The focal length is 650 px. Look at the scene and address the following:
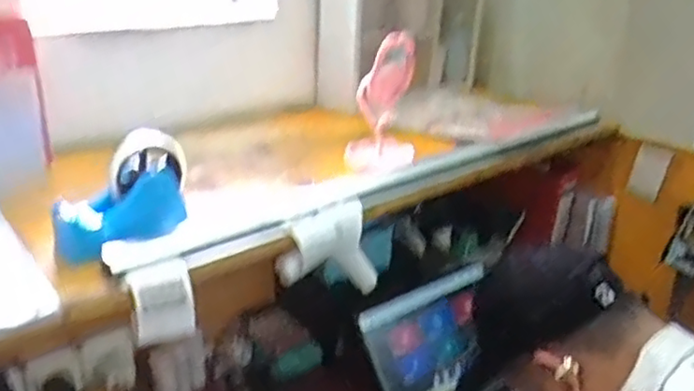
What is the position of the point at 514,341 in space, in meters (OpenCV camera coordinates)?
(0.225, 0.196, 0.875)

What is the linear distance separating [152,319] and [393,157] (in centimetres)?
46.9

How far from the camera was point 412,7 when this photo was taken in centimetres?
124.0

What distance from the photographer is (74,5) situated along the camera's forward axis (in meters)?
1.15

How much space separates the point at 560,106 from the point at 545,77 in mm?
77

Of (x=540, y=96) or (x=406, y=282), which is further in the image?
(x=540, y=96)

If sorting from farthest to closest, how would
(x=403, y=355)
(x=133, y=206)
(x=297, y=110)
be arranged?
(x=297, y=110), (x=403, y=355), (x=133, y=206)

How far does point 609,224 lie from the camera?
4.006 ft

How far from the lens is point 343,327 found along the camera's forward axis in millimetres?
1213

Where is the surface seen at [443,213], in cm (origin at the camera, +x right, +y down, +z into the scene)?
(18.7, 3.5, 125.9)

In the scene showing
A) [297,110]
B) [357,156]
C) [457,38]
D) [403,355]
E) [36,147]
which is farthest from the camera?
[457,38]

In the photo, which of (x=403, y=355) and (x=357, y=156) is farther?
(x=403, y=355)

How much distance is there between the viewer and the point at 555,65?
4.562 feet

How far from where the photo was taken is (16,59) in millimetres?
853

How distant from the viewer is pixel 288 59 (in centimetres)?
120.3

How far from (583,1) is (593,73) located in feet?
0.59

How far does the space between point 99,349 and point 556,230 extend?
85.6 centimetres

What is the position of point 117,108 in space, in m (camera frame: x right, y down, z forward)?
(-0.433, -0.165, 1.229)

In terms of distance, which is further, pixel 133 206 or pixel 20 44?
pixel 20 44

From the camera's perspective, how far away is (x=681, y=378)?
0.70 metres

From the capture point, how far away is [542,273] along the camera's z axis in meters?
0.82

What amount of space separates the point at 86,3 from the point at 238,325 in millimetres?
637

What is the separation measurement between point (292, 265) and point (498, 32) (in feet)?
3.03
